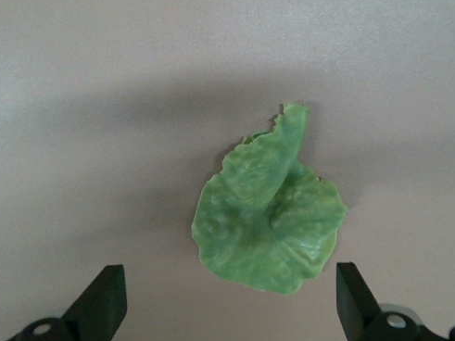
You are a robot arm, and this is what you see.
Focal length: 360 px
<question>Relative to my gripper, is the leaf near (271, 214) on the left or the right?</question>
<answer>Right</answer>
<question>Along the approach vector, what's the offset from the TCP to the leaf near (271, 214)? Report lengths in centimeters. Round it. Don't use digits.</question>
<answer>Ten centimetres</answer>
